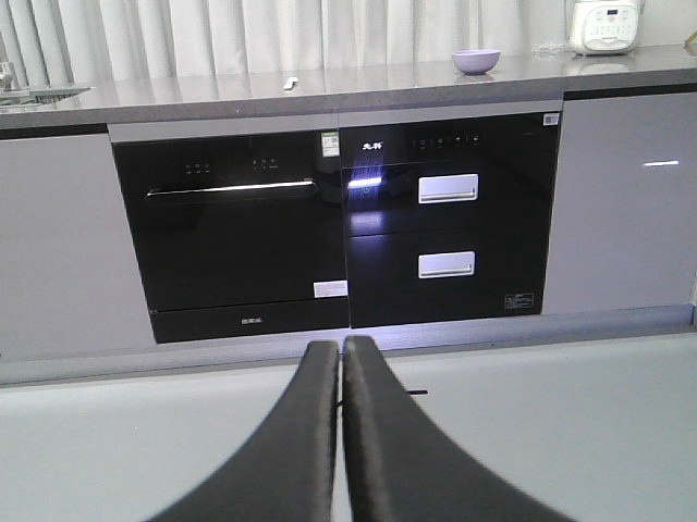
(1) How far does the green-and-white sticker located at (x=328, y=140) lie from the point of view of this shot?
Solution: Around 140.6cm
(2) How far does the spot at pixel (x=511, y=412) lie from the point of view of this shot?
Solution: Around 140.8cm
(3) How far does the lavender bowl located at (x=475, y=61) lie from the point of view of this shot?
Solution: Around 145.3cm
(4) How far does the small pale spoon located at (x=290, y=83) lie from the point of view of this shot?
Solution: Around 151.2cm
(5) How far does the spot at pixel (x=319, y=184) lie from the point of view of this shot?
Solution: Around 145.1cm
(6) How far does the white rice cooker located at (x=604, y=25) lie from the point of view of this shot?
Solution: Around 166.9cm
